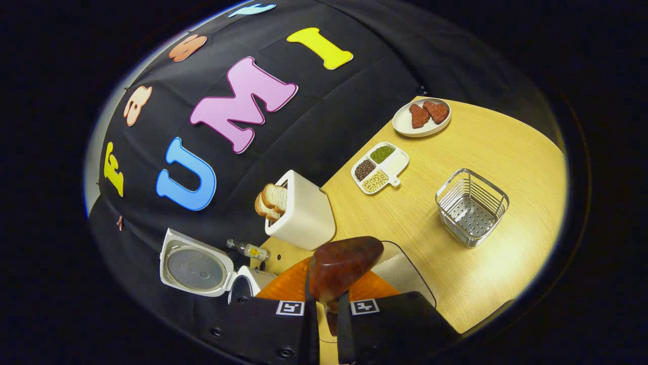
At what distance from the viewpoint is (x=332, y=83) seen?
51.9cm

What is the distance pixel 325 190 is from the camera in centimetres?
57.8

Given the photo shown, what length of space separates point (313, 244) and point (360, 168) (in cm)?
29.0

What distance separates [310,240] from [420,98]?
0.65 metres

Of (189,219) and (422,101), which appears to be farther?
(189,219)

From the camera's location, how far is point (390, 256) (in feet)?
0.86

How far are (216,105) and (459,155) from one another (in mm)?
774

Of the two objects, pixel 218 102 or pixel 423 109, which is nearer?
pixel 423 109

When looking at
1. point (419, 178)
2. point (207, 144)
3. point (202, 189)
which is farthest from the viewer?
point (202, 189)

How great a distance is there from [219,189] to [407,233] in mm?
700

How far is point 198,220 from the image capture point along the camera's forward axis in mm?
609

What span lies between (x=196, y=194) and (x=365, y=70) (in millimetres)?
972

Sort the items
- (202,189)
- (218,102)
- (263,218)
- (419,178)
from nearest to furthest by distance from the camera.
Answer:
1. (419,178)
2. (218,102)
3. (202,189)
4. (263,218)

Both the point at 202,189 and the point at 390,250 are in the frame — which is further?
the point at 202,189

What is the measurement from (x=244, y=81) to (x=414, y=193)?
0.69 metres

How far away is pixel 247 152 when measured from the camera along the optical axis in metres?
0.57

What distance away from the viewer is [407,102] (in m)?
0.64

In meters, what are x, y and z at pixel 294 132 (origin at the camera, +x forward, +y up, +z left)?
(0.580, 0.234, 0.114)

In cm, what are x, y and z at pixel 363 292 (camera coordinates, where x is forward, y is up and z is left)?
(7.6, -7.3, -2.3)

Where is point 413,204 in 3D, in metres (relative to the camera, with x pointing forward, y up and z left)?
(0.304, -0.043, -0.189)

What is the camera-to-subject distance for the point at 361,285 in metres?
0.09

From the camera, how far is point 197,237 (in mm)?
626

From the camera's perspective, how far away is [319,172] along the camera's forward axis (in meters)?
0.69
